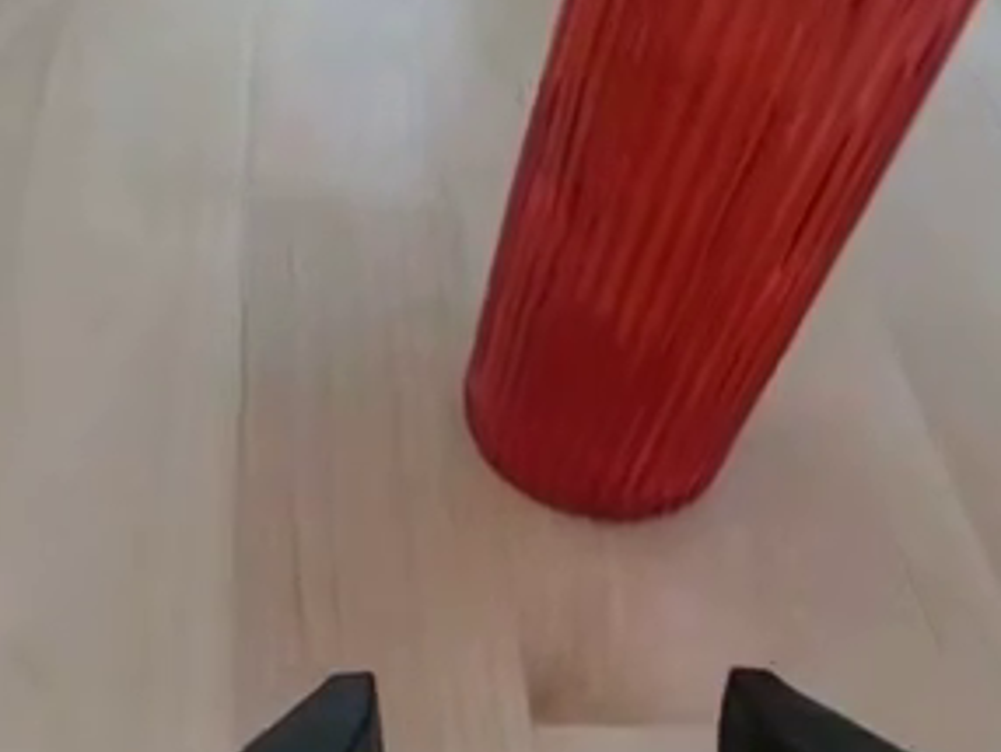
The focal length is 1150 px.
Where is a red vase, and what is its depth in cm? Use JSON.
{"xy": [757, 19], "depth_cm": 14.0}
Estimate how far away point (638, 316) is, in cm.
17.5
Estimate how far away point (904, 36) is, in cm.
14.1
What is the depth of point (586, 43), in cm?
15.7
